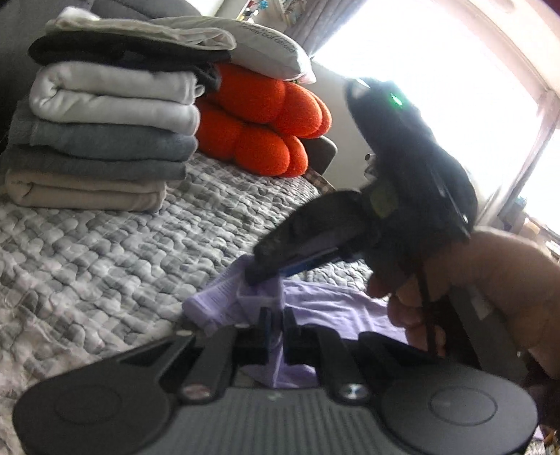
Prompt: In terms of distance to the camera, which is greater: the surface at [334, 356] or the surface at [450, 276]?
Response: The surface at [450, 276].

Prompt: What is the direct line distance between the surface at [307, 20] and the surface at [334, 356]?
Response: Approx. 95.8 in.

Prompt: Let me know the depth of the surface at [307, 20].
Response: Approx. 68.5 in.

